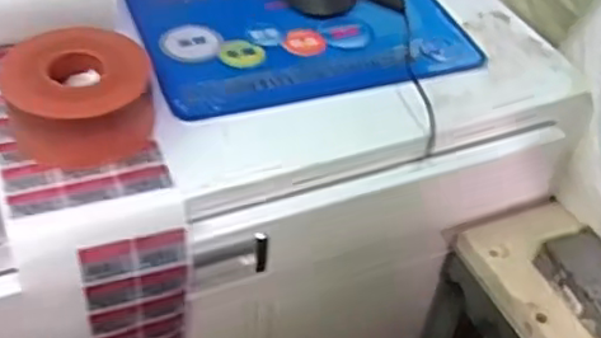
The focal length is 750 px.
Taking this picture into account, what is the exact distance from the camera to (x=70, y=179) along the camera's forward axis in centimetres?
49.2

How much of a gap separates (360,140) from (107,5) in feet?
0.706

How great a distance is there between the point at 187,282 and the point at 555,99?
1.038 feet

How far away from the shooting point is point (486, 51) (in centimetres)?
63.3

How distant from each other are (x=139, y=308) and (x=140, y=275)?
31 millimetres

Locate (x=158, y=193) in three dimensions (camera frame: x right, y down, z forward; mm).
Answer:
(-93, 17, 483)

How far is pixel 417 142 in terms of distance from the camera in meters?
0.550

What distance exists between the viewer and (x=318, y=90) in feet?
1.885

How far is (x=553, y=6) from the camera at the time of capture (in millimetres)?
1033

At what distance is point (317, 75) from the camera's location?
589mm

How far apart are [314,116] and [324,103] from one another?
13 mm

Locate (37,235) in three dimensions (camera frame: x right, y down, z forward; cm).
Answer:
(-16.3, 4.1, 45.4)

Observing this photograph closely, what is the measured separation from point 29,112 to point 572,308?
1.379ft

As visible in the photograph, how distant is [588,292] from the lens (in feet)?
1.856

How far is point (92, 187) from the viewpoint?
0.485m

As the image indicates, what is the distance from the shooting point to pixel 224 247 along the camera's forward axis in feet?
1.703

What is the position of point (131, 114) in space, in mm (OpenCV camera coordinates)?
(-115, -35, 509)

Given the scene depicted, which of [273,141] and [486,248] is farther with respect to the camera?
[486,248]

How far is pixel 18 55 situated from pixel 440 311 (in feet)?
1.406
